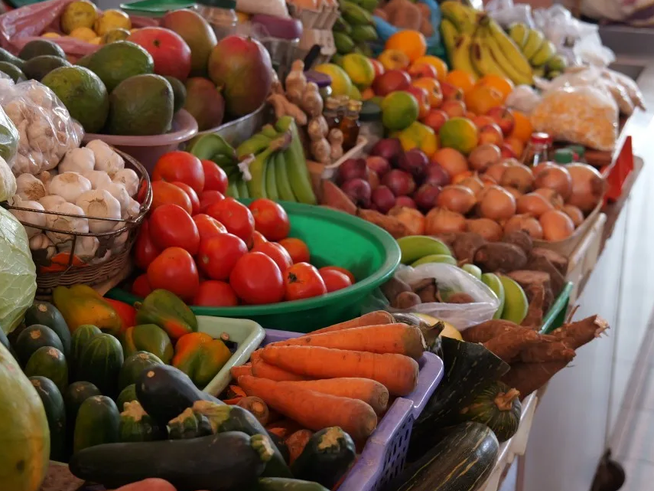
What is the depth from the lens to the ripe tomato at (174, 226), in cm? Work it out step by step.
Edge pixels: (148, 229), (197, 229)
Real span across the line of sight ≈ 6.8 cm
Span in the image = 197 - 148 = 49 px
Focal length ≈ 1270 px
Distance from the camera = focal length * real span / span in the image = 1270 * 6.8 / 49 = 176.2 cm
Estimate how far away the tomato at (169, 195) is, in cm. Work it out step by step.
Edge pixels: (152, 199), (192, 205)
Real span across the line of sight ≈ 5.5 cm
Span in the image = sqrt((192 - 152)^2 + (205 - 199)^2) = 40 px
Distance from the camera = focal length * real span / span in the image = 1270 * 5.5 / 40 = 174.6 cm
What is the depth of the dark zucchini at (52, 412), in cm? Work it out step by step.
Edge pixels: (41, 375), (64, 461)
Real span across the line of sight ≈ 9.5 cm
Span in the image = sqrt((64 - 41)^2 + (461 - 375)^2) = 89 px
Distance from the camera = focal length * real span / span in the image = 1270 * 9.5 / 89 = 135.6 cm
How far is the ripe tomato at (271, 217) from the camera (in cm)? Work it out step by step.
Edge pixels: (262, 197), (276, 241)
Real span across the line of sight ≈ 6.6 cm
Span in the image = sqrt((276 - 262)^2 + (241 - 197)^2) = 46 px
Distance from the camera = focal length * real span / span in the image = 1270 * 6.6 / 46 = 182.2 cm
